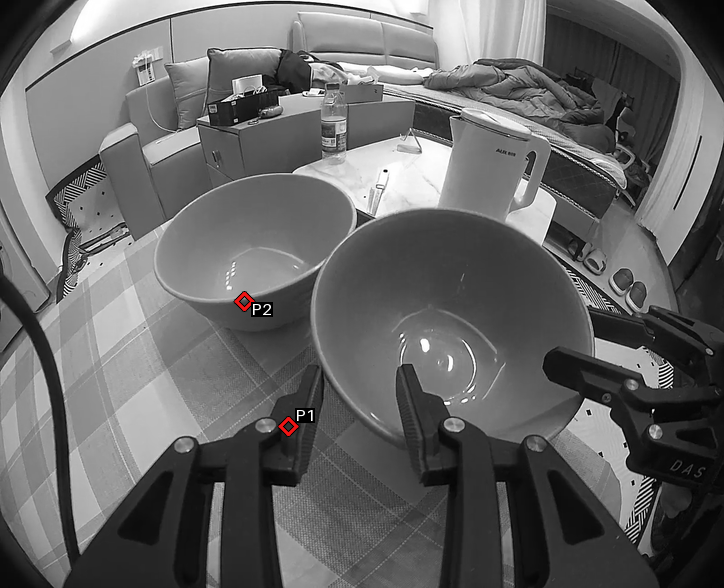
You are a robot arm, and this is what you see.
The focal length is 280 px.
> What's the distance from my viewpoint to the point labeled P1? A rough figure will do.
8 cm
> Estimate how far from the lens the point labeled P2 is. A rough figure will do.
15 cm
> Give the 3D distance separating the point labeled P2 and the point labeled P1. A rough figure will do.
9 cm
